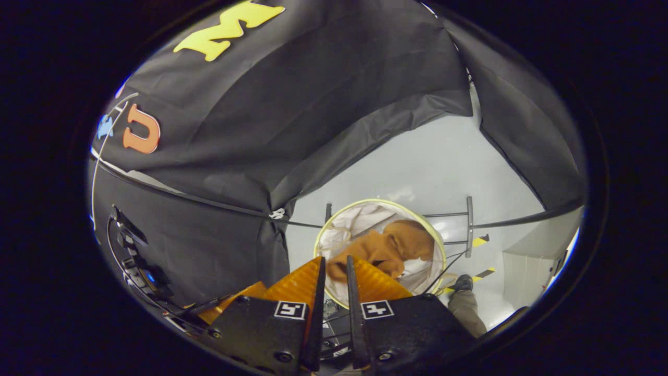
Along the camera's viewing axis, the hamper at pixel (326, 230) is 52 centimetres out.
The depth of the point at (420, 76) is 55 centimetres.
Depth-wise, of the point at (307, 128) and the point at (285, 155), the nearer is the point at (307, 128).
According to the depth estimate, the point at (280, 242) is 125 centimetres from the camera.
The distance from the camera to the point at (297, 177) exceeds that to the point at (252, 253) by 30 centimetres.
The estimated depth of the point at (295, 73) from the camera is 47 centimetres.
